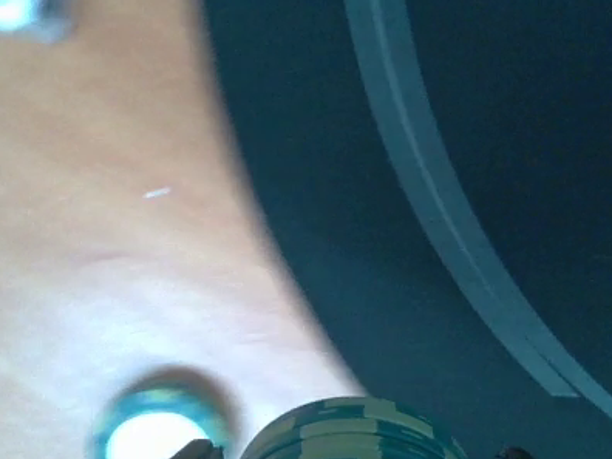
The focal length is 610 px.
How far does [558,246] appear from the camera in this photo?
6.58 inches

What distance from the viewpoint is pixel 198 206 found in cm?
17.8

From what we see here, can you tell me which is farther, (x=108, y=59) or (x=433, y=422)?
(x=108, y=59)

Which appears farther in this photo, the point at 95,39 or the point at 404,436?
the point at 95,39

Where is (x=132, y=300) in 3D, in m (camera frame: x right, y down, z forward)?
(-0.051, 0.021, 0.182)

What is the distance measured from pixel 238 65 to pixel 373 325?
82mm

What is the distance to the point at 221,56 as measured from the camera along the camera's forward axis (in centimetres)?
17.3

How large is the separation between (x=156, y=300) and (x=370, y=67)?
9.1 centimetres

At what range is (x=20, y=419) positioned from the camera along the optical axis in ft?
0.618

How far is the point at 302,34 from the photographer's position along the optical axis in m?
0.170

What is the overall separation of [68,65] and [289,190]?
71 millimetres

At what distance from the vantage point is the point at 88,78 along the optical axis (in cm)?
17.8

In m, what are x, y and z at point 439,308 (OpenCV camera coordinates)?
(0.039, 0.023, 0.172)

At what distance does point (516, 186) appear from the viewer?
16.7 centimetres

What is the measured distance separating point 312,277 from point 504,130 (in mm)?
68

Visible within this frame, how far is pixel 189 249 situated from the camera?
0.588 ft

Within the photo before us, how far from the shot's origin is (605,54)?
162mm

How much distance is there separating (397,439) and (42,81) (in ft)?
0.493

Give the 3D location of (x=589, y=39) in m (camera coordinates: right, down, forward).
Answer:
(0.078, -0.052, 0.162)

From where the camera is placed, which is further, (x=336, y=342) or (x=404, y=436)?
(x=336, y=342)

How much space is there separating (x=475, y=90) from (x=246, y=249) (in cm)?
7.9
